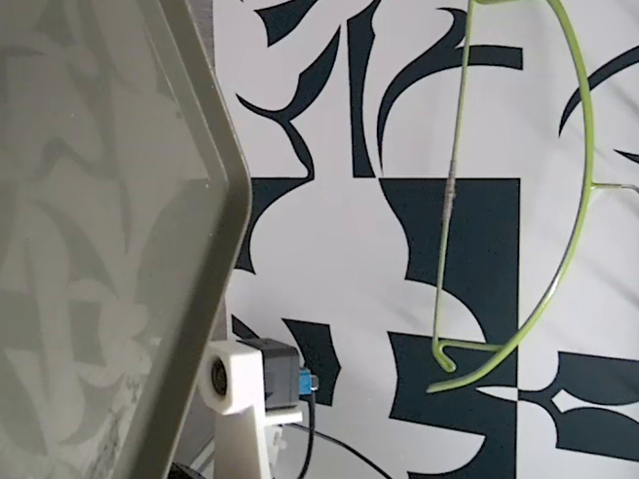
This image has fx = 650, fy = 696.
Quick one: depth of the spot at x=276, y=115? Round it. 79 cm
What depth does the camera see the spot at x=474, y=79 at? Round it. 73 cm
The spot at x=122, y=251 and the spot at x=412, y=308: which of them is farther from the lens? the spot at x=412, y=308
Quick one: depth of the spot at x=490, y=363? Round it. 79 cm
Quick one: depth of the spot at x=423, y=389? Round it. 82 cm
